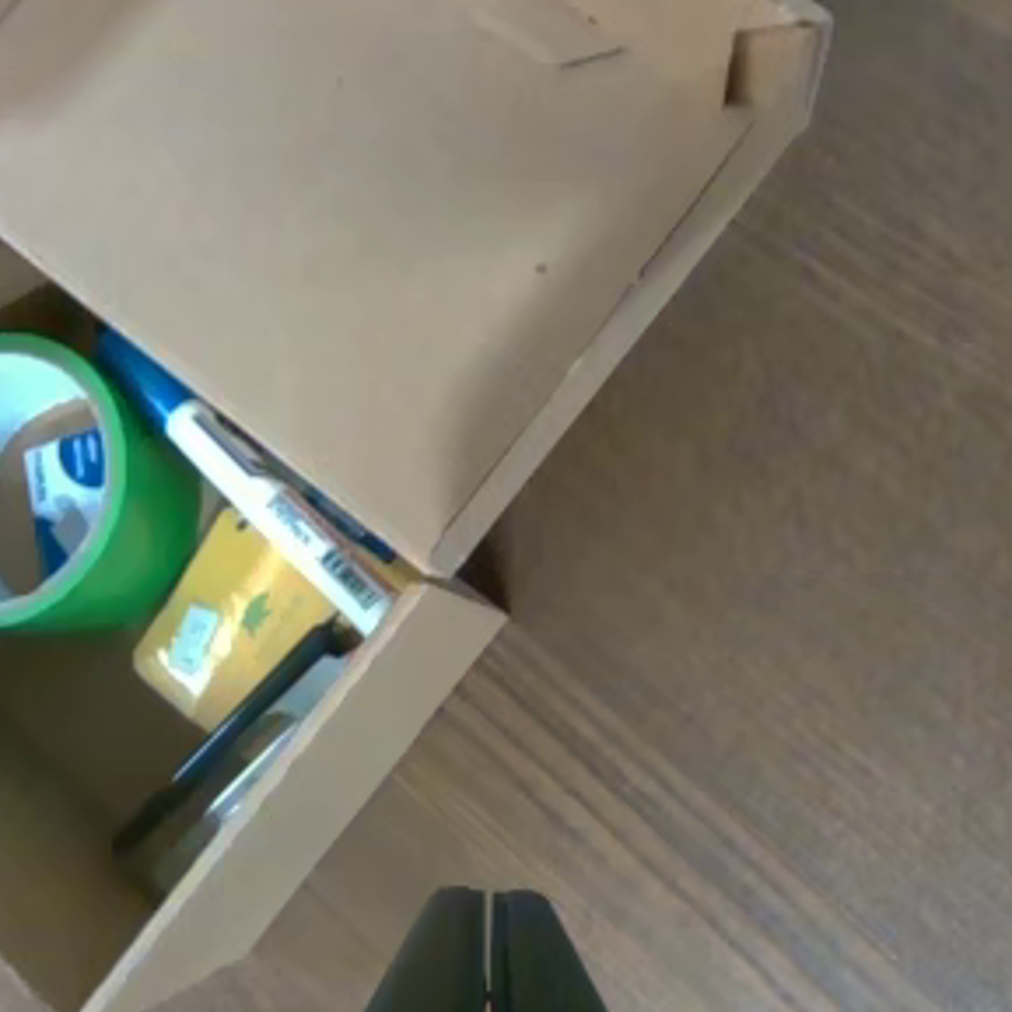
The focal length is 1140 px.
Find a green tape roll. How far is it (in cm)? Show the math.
Pixel: (1, 379)
Edges: (29, 337), (29, 628)
Apparent size = 628 - 337 = 291 px
Physical size: about 8.8 cm
Depth = focal length * physical size / apparent size = 1140 * 8.8 / 291 = 34.5 cm
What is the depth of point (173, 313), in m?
0.282
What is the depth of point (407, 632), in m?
0.266
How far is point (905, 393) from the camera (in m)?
0.340
